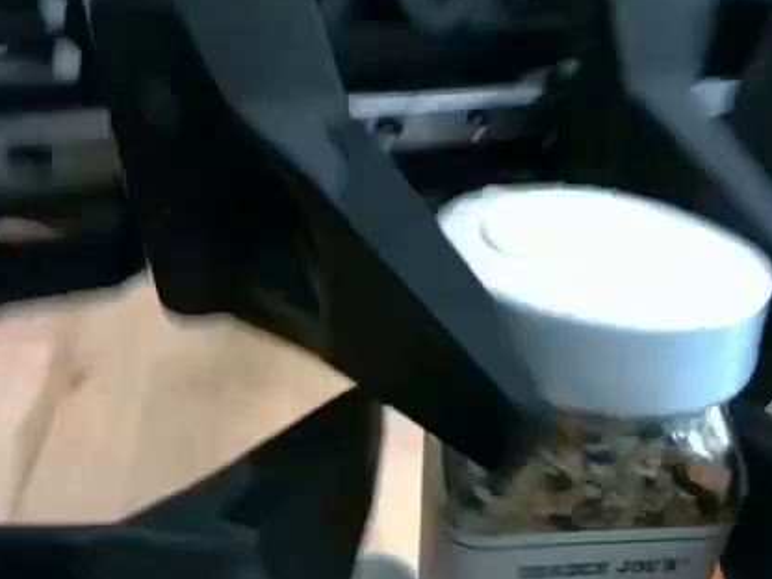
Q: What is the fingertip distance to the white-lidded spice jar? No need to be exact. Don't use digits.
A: three centimetres
